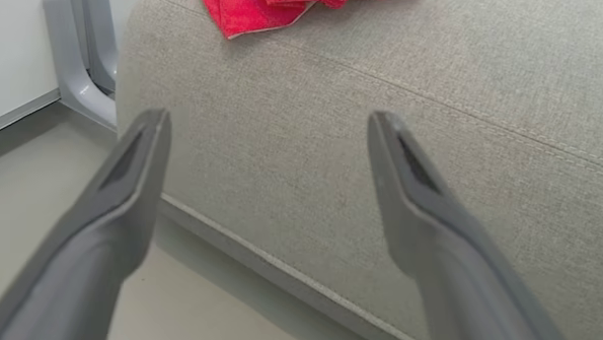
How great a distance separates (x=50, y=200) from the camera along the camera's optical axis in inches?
25.66

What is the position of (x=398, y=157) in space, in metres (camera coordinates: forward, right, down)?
(0.093, 0.018, -0.003)

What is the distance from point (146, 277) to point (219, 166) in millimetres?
214

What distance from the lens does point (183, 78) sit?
43.8cm

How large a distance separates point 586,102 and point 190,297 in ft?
1.46

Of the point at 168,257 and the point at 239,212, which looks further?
the point at 168,257

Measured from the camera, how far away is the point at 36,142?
725mm

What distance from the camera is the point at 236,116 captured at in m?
0.42

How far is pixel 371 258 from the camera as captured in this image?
431 millimetres

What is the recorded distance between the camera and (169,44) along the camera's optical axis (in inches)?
17.28

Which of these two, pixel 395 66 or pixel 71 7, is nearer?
pixel 395 66

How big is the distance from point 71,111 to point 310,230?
539 mm

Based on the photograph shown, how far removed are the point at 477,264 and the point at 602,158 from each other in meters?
0.32

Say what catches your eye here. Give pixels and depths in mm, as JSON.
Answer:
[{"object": "big grey seat", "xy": [516, 34], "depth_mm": 399}]

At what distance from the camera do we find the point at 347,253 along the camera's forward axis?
0.44 metres

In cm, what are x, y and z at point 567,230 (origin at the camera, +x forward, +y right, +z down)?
(35.2, 17.7, 3.9)

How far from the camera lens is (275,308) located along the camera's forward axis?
1.961 ft
